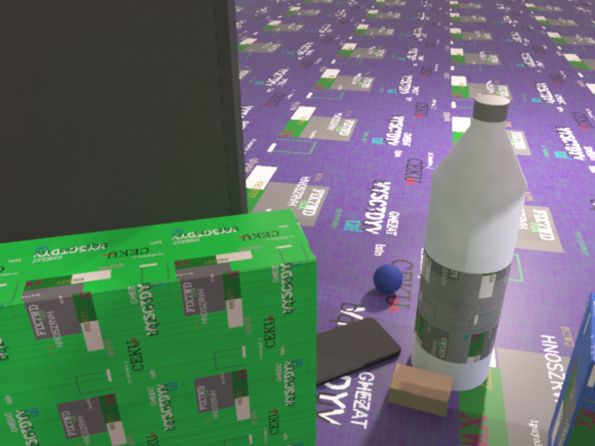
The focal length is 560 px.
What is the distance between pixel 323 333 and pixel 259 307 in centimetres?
41.0

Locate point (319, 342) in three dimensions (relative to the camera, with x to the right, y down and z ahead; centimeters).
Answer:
(2.6, 14.2, 66.8)

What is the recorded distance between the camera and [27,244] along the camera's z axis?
0.296 m

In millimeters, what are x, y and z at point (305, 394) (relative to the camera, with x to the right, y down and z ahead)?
(5, 98, 324)

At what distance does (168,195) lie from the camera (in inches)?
15.89

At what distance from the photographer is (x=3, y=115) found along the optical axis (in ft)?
1.460

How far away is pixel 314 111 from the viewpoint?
1.436 m

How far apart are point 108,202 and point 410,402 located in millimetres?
364

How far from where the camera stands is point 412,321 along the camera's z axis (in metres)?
0.712

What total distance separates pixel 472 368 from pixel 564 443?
152mm

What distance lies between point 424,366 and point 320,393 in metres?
0.118

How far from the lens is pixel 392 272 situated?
742 mm

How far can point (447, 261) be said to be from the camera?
539mm

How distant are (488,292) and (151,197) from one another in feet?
1.090

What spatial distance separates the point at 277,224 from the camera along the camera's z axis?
0.312 m

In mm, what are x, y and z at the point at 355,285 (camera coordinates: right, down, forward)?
(81, 87, 781)

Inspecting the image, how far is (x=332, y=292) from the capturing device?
0.768 m

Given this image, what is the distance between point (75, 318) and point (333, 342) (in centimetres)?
44.0
